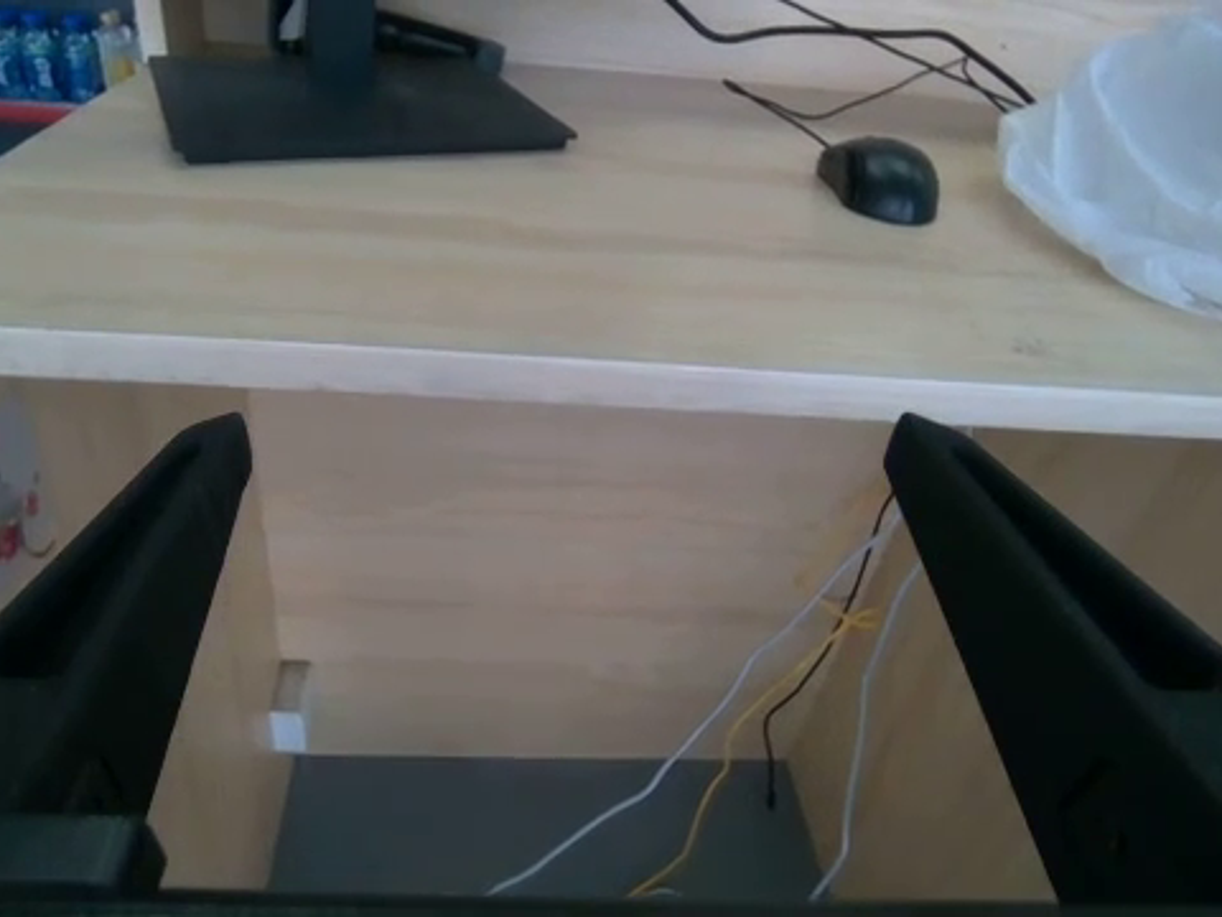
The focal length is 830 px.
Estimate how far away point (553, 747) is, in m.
1.17
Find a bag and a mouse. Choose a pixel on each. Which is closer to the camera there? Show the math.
Bag: pixel (1167, 161), depth ≈ 36.7 cm
Mouse: pixel (879, 174), depth ≈ 42.4 cm
Depths: 36.7 < 42.4
Closer to the camera: bag
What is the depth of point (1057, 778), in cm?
8.9
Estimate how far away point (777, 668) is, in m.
1.06
